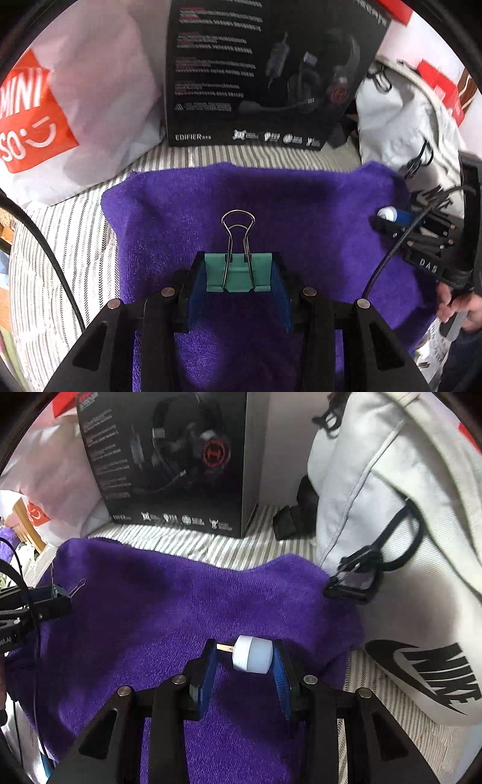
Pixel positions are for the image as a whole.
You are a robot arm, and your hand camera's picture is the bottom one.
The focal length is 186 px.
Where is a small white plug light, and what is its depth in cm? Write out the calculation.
Location: (253, 658)
Edges: (242, 671), (246, 635)
Size in the image = sqrt((246 - 242)^2 + (671 - 635)^2) = 36 px
Real size ≈ 2.2 cm
Distance = focal length * real size / size in the image = 186 * 2.2 / 36 = 11.4 cm
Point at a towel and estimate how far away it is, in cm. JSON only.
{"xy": [168, 609], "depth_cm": 14.5}
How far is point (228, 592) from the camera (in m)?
0.130
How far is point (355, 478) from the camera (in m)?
0.066
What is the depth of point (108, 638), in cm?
12.8
